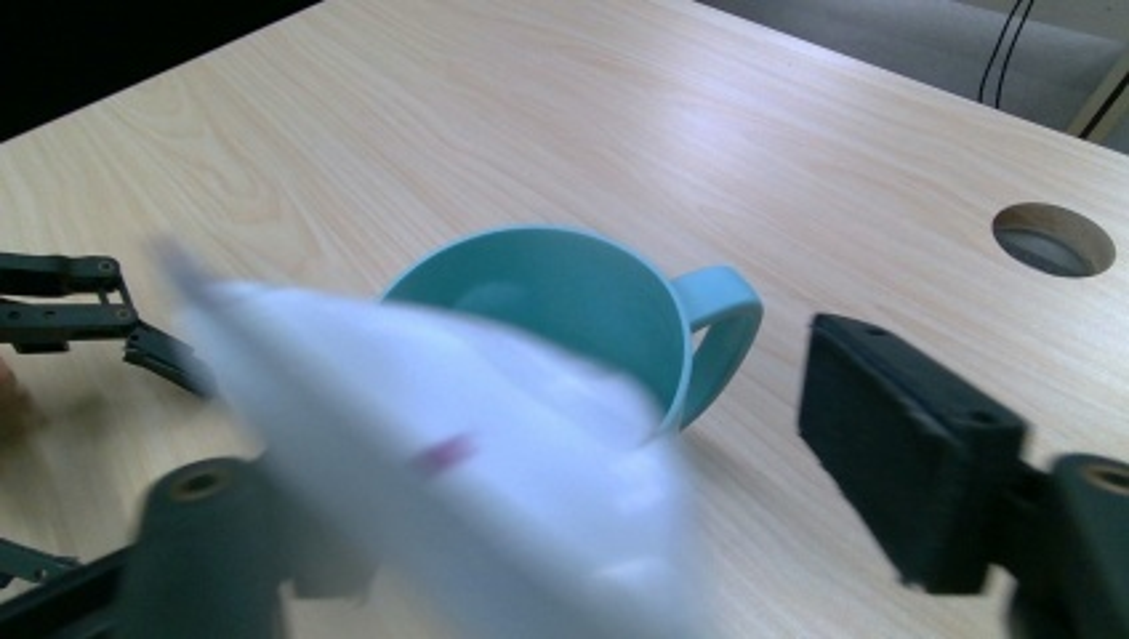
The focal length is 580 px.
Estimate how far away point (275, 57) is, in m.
0.457
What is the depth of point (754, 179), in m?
0.320
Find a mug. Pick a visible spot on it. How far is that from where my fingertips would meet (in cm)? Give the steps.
Where the fingertips would meet: pixel (609, 352), depth ≈ 11.2 cm
Mug: pixel (549, 280), depth ≈ 18.4 cm
Ahead = object depth − fingertip depth = 18.4 − 11.2 = 7.2 cm
Right of the fingertips ≈ -1.3 cm
Down from the fingertips ≈ -1.9 cm
Distance = √(ahead² + right² + down²) = √(7.2² + (-1.3)² + (-1.9)²) = 7.6 cm
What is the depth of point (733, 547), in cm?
20.8
